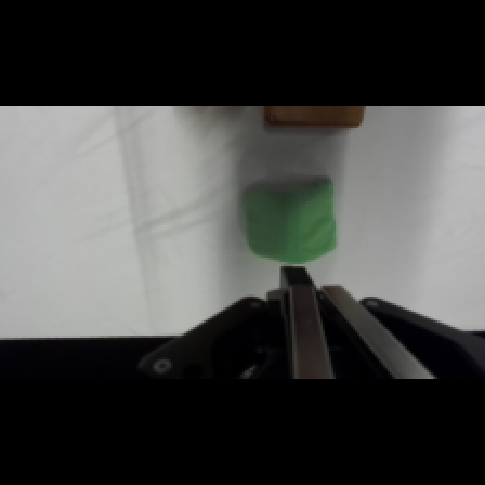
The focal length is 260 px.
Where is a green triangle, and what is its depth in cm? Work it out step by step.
Location: (289, 219)
Opposite edges: (246, 227), (334, 218)
Size in pixels = √((334 − 246)² + (227 − 218)²) = 88 px
Physical size ≈ 9.7 cm
Depth = focal length × physical size ÷ size in pixels = 260 × 9.7 ÷ 88 = 28.7 cm
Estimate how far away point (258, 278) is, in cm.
33.1
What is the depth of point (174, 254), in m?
0.32
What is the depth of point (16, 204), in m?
0.30
